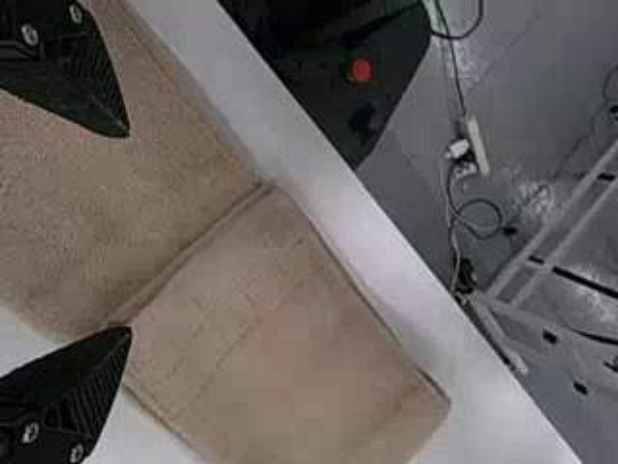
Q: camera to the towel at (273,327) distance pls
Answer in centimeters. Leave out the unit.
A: 31.4
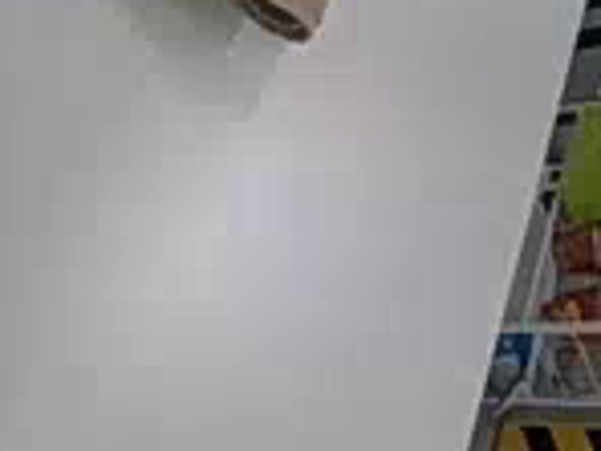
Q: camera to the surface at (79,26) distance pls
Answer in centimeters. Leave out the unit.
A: 34.9
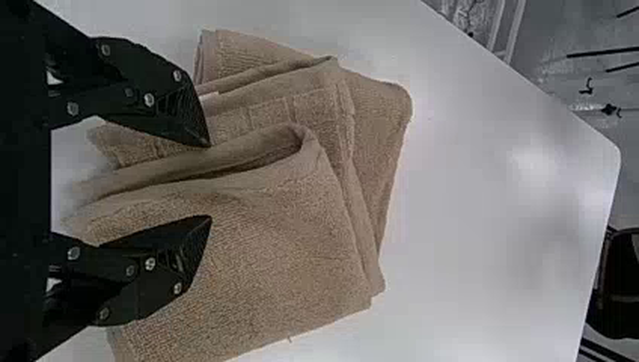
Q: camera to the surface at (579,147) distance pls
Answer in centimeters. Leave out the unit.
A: 51.3
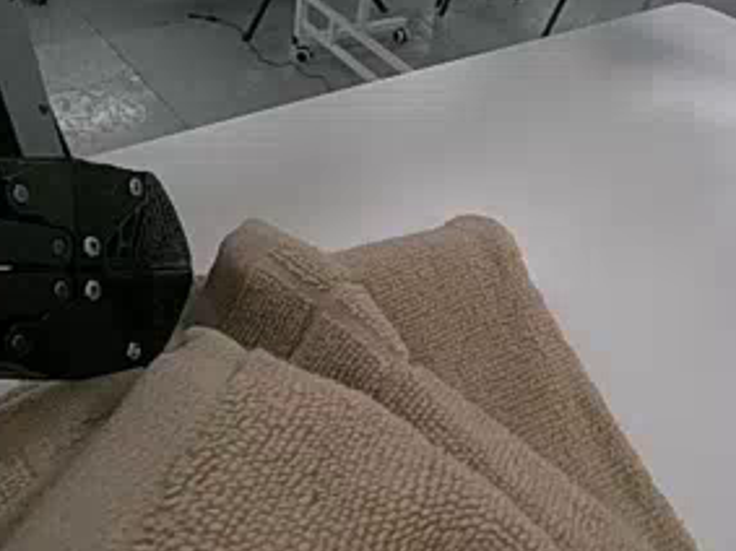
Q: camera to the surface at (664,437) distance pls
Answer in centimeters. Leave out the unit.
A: 20.9
